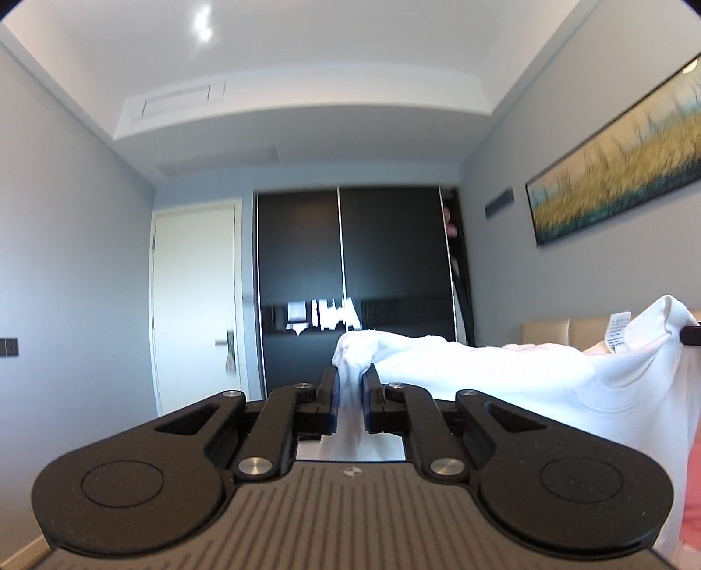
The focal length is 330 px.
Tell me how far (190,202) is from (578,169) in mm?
2835

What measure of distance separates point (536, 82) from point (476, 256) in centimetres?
152.9

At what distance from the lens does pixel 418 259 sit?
2694 millimetres

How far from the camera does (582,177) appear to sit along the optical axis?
49.86 inches

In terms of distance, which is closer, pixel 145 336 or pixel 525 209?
pixel 525 209

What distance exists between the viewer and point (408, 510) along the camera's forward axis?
0.048 meters

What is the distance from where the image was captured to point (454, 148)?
2.450m

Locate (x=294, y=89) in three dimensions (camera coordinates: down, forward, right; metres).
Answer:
(-1.282, 1.759, -0.357)

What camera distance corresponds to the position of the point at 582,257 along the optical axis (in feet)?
4.404

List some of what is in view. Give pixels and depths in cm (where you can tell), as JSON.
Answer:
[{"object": "white T-shirt", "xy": [504, 373]}, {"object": "black sliding wardrobe", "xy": [355, 272], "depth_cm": 263.4}, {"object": "white door", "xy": [195, 303], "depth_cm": 245.9}]

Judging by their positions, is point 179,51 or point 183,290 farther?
point 183,290

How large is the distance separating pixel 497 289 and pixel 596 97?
1.577m

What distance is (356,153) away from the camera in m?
2.488

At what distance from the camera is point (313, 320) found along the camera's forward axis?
2.575 m

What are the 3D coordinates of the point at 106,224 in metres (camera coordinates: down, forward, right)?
(-0.478, 1.791, -1.715)

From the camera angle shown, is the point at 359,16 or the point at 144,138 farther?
the point at 144,138

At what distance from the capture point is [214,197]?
2546mm
